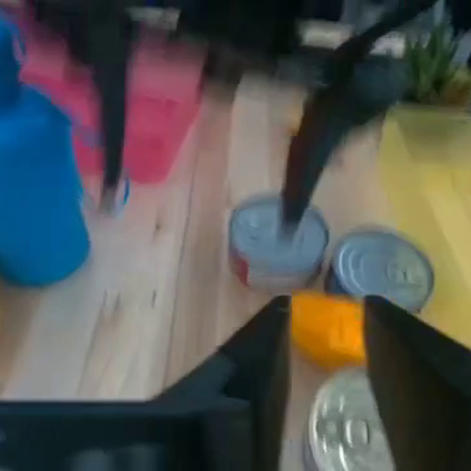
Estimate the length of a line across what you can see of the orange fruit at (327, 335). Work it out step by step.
Real size: about 5.2 cm
Edge pixels: (327, 293), (327, 369)
Size in pixels = 369 - 293 = 76 px
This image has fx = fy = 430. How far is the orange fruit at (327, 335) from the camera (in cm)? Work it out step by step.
Distance from the camera = focal length * real size / size in pixels = 430 * 5.2 / 76 = 29.4 cm
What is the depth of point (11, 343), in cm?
28.8
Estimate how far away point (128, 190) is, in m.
0.405
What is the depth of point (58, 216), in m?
0.294
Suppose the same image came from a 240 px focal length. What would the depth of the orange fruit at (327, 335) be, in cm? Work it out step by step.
Distance from the camera = focal length * real size / size in pixels = 240 * 5.2 / 76 = 16.4 cm
